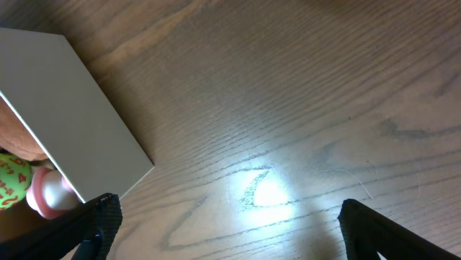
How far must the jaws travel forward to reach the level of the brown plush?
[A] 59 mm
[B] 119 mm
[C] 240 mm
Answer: [B] 119 mm
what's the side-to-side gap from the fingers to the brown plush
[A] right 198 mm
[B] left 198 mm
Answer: [B] left 198 mm
